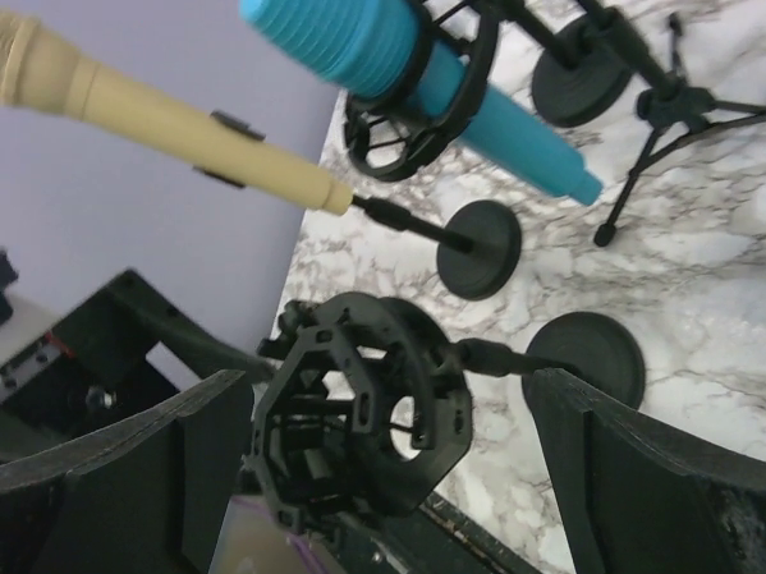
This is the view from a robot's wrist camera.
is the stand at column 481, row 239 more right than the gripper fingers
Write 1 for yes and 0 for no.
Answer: 1
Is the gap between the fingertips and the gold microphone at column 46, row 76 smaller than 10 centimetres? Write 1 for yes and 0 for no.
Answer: 0
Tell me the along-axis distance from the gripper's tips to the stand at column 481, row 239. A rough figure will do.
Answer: Approx. 0.31 metres.
